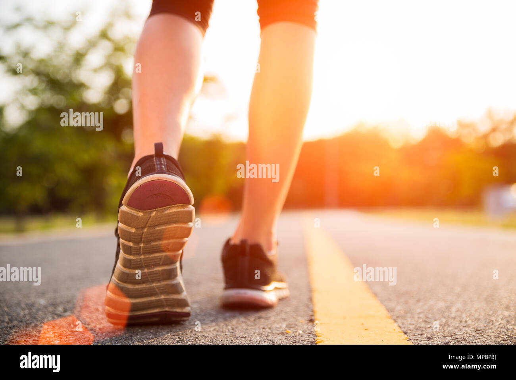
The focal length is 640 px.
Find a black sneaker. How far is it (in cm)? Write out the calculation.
Position in the image: (151, 244)
Edges: (142, 322), (162, 144)
Size in pixels = √((162 - 142)² + (322 - 144)²) = 179 px
True size ≈ 25.0 cm
Depth = focal length × true size / size in pixels = 640 × 25.0 / 179 = 89.4 cm
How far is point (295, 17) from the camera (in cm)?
106.9
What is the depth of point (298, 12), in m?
1.069
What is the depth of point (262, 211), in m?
1.066
